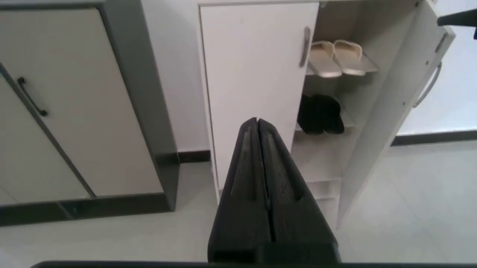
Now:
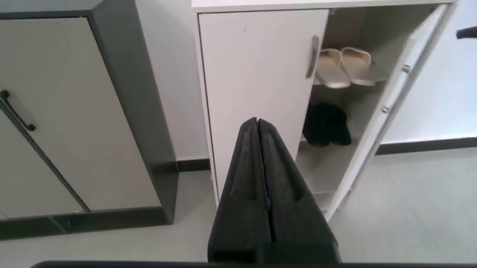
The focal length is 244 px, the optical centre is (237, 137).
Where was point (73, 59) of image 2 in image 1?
[84, 49]
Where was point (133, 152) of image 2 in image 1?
[137, 139]
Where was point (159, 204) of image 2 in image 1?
[161, 190]
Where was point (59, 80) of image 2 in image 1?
[71, 68]
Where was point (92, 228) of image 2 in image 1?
[97, 215]
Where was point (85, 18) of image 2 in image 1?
[97, 10]
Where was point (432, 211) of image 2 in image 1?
[424, 200]
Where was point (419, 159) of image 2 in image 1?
[413, 151]
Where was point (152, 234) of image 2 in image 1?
[155, 221]
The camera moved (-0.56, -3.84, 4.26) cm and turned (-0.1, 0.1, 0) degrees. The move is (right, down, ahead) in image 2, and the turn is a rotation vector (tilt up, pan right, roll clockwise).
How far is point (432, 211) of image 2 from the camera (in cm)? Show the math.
In image 1: (424, 200)
Lens distortion: small
Without the rotation = (424, 200) rotated by (0.1, -0.1, 0) degrees = (423, 199)
Shift in y = 199 - 211 = -12 px
Pixels from centre = 199 - 137 = 62 px
Depth = (focal length * move down - pixels from centre * move ahead) / shift = (244 * (-3.84) - 62 * 4.26) / (-12) = (-936.96 - 264.12) / (-12) = -1201.08 / (-12) = 100.1 cm
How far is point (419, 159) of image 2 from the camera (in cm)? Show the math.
In image 1: (413, 151)
Lens distortion: small
Without the rotation = (413, 151) rotated by (0.1, -0.1, 0) degrees = (412, 151)
Shift in y = 151 - 159 = -8 px, too small to triangulate
Depth ≈ 118.8 cm
